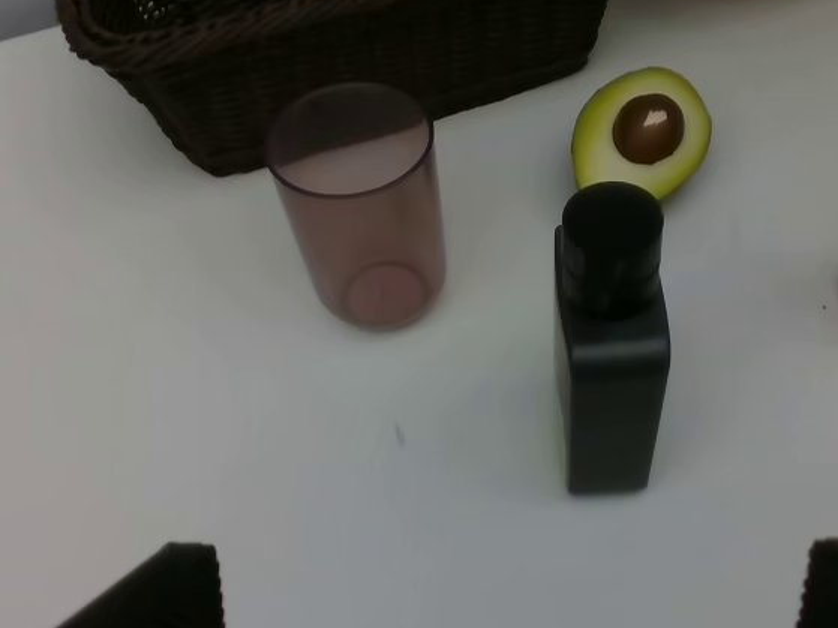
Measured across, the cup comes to 64 mm.
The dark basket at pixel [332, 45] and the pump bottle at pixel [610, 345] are 242 mm apart.
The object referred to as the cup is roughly 111 mm long.
